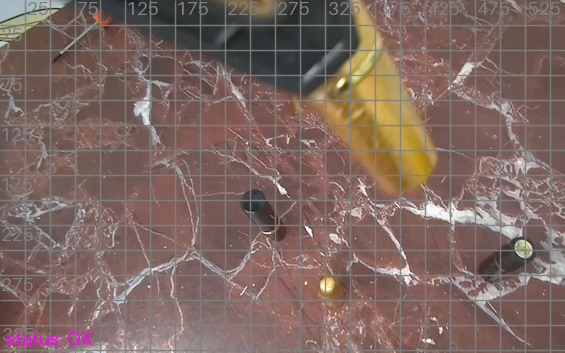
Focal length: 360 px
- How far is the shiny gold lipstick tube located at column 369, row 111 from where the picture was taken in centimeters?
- 7.5 centimeters
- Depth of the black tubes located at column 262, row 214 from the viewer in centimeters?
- 29.7 centimeters
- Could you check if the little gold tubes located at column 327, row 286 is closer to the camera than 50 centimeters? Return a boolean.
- true
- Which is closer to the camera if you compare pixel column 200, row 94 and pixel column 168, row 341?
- pixel column 168, row 341
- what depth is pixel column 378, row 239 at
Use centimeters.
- 33.7 centimeters
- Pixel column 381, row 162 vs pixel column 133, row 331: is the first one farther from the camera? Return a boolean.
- false
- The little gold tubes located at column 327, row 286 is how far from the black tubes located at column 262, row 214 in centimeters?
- 7.5 centimeters
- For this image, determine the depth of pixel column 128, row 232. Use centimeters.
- 40.2 centimeters
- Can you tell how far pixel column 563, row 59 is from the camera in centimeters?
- 36.6 centimeters
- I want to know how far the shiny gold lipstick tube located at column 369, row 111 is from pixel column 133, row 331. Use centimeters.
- 35.3 centimeters
